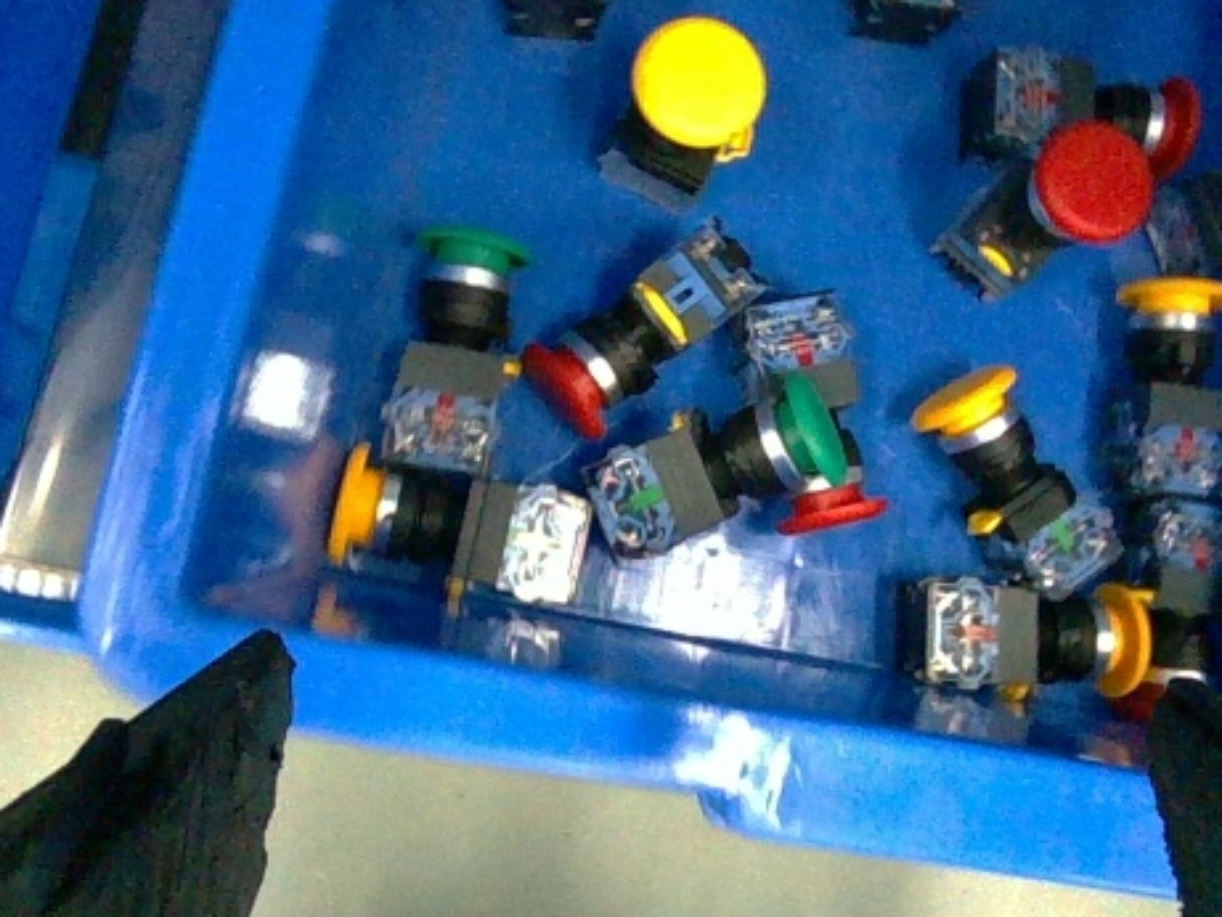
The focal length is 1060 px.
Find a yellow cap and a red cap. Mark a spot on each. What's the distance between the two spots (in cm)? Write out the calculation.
Yellow cap: pixel (701, 80), depth ~ 31.0 cm
Red cap: pixel (1096, 186), depth ~ 31.7 cm
Difference across the image ~ 12.3 cm
Depth difference = 31.7 - 31.0 = 0.7 cm
Distance = sqrt(difference across the image**2 + depth difference**2) = sqrt(12.3**2 + 0.7**2) = 12.3 cm
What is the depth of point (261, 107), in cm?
17.6
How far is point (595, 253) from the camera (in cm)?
34.1
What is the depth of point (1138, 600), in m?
0.328
